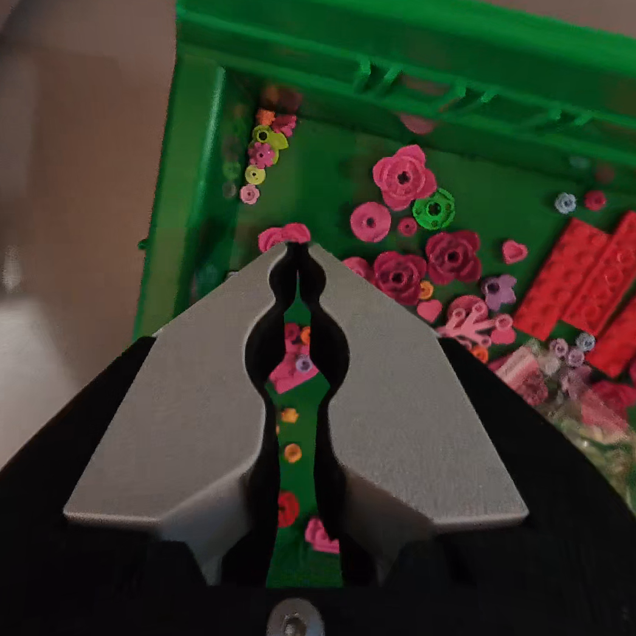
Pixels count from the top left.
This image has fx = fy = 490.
Please report the distance between the lens and pixel [203, 22].
1. 11 cm 2. 7 cm 3. 5 cm 4. 4 cm
1
From this vantage point, how far off is pixel [365, 274]?
1. 20 cm 2. 30 cm 3. 47 cm
1
How much distance separates the camera from pixel [267, 261]?
1. 19 cm 2. 7 cm 3. 12 cm
3
How much more depth does pixel [112, 103] have than pixel [385, 544]?
1. 7 cm 2. 5 cm 3. 16 cm 4. 11 cm
4
depth from camera for pixel [486, 59]
1. 6 cm 2. 10 cm
2
Please tell me the depth of pixel [236, 307] as seen from the camera.
1. 1 cm 2. 10 cm 3. 5 cm 4. 3 cm
2
